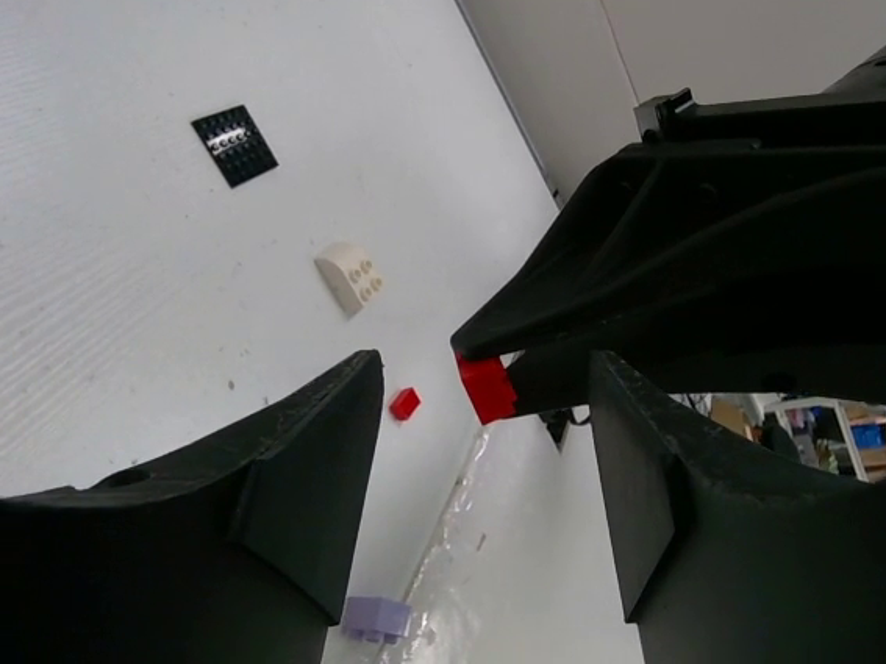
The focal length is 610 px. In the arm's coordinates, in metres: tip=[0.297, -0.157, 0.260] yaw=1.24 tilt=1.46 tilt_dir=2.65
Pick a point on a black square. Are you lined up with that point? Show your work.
Black square: pixel (230, 136)
Spot straight below the gripper: (30, 479)
Gap right in the picture ≈ 0.044 m
Gap up in the picture ≈ 0.235 m
Picture right, in the arm's axes = (cos(yaw), sin(yaw)) = (cos(1.24), sin(1.24)) = (0.325, 0.946)
Picture up, in the arm's axes = (-sin(yaw), cos(yaw)) = (-0.946, 0.325)
Move = gap right × picture right + gap up × picture up = 0.044 × (0.325, 0.946) + 0.235 × (-0.946, 0.325) = (-0.208, 0.118) m
Goal = tip + move = (0.297, -0.157) + (-0.208, 0.118) = (0.089, -0.039) m
Distance to move = √((-0.208)² + 0.118²) = 0.239 m
Lined up (within 0.02 m)? 0.239 ≥ 0.02, so no
